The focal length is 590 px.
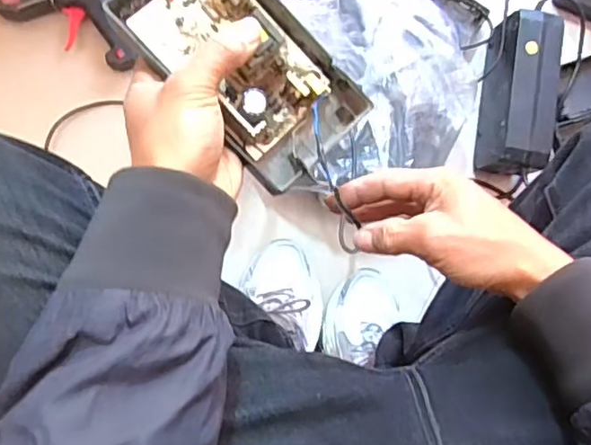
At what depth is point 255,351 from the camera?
0.383m

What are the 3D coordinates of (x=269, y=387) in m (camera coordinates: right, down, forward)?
(-0.016, 0.104, 0.373)

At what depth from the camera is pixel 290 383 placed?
376mm

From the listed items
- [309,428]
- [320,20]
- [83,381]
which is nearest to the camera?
[83,381]

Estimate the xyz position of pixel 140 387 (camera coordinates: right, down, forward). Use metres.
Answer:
(-0.074, 0.079, 0.289)

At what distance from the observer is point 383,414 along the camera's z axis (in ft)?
1.232

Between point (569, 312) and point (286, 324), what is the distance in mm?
364

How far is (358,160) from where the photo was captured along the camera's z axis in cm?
71.9

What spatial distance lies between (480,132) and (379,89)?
19.8cm

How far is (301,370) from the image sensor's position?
1.252 feet

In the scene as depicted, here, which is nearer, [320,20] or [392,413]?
[392,413]

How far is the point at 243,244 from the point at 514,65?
434 millimetres

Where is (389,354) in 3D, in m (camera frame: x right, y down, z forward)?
(0.101, 0.142, 0.631)

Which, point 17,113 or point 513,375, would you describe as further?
point 17,113

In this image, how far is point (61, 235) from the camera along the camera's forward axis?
13.66 inches

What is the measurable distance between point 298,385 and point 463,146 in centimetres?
56.5

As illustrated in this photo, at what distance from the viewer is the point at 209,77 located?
13.78 inches

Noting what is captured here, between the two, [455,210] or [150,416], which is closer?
[150,416]

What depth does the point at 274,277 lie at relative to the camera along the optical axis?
0.765 meters

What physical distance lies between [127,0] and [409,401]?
32.0 centimetres

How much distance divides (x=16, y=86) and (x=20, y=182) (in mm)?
523

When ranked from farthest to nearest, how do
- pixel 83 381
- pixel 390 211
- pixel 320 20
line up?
1. pixel 320 20
2. pixel 390 211
3. pixel 83 381

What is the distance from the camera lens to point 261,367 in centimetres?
37.9
